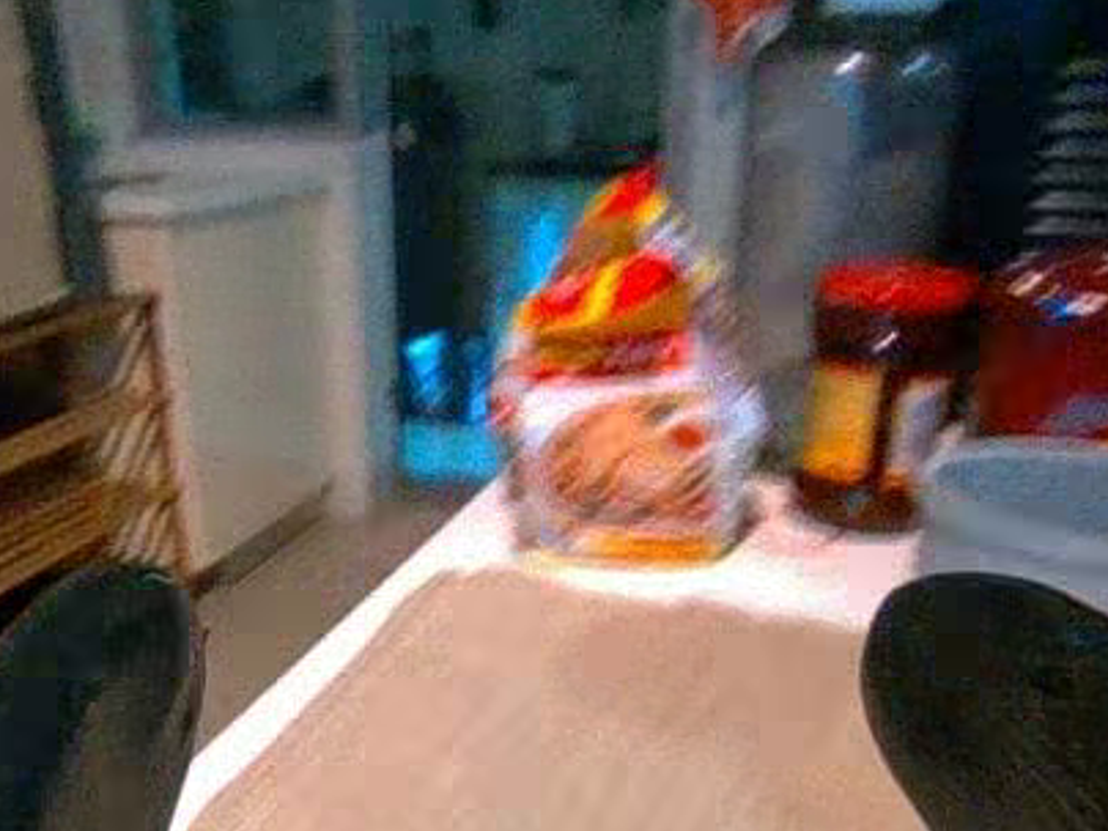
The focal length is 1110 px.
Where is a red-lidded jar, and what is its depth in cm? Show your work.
Location: (887, 324)
Opposite edges: (842, 526), (904, 262)
Span in the image = sqrt((904 - 842)**2 + (526 - 262)**2) = 271 px
Real span ~ 11.1 cm
Depth = focal length * real span / span in the image = 1110 * 11.1 / 271 = 45.5 cm
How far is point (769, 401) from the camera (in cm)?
50.7
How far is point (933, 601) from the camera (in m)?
0.09
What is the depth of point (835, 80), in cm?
47.2
